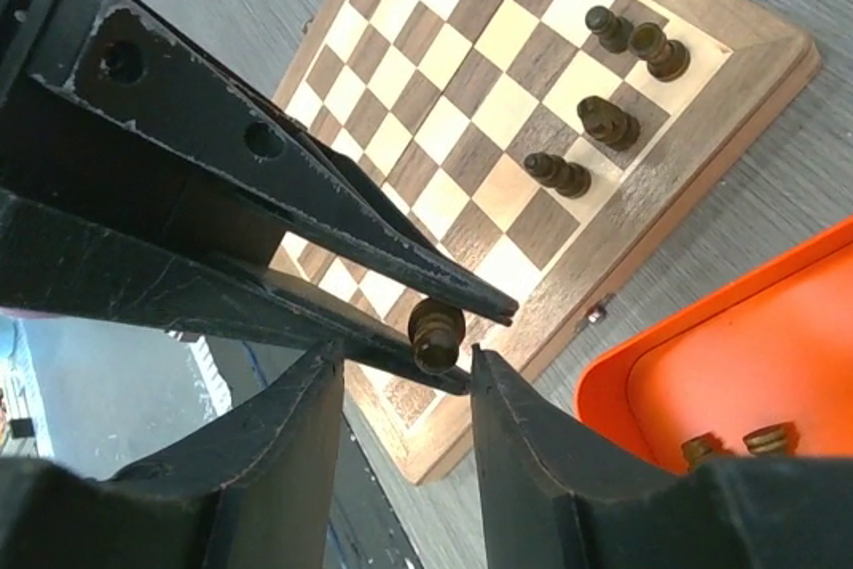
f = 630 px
From the camera's perspective, does the hand sit right or left of the board located at (x=448, y=59)?
Left
Gripper fingertips to the dark pawn located at (x=558, y=174), straight line: at most 7.2 centimetres?
No
With respect to the picture, does the dark pawn located at (x=558, y=174) head down or up to reach the board located at (x=448, y=59)?
Up
Would the fingertips overshoot the level of the board located at (x=448, y=59) were the gripper moved 60 centimetres forward along its axis?
Yes
